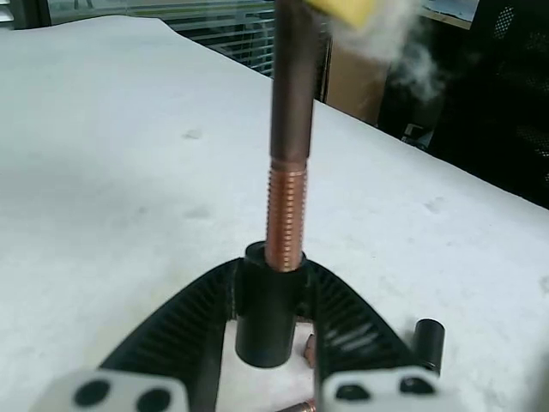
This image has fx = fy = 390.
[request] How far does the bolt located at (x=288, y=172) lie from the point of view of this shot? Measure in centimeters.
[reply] 10.5 cm
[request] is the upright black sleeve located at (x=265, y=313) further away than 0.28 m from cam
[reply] nope
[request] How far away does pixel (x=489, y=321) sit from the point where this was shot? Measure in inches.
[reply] 10.2 in
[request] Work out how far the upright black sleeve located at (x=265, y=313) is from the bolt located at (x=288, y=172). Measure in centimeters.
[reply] 4.7 cm
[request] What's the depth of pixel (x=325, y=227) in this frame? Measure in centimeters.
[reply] 30.6 cm
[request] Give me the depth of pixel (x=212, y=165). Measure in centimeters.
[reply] 34.5 cm
